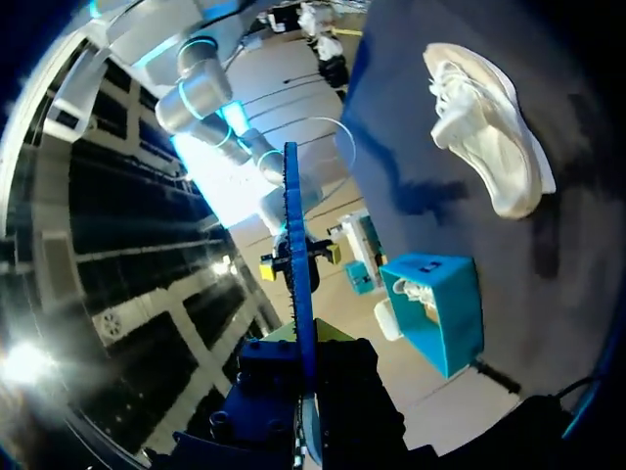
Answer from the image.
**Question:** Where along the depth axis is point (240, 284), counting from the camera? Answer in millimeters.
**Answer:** 6424

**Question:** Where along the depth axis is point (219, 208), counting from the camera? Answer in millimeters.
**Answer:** 1778

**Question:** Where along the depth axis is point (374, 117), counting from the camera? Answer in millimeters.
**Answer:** 546

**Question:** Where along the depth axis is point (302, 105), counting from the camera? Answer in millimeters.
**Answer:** 2031

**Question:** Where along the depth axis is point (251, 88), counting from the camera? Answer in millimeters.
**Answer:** 1952

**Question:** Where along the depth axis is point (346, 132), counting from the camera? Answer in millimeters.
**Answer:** 821

